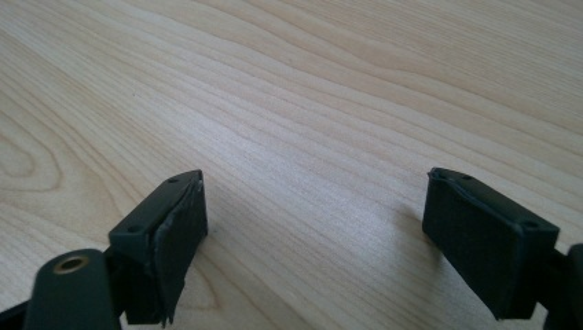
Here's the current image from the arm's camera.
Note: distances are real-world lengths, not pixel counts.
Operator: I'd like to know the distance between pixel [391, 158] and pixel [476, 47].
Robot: 86 mm
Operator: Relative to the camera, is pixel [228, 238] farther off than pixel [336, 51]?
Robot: no
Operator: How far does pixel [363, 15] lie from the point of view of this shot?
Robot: 164 mm
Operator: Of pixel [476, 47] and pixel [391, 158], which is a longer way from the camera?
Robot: pixel [476, 47]
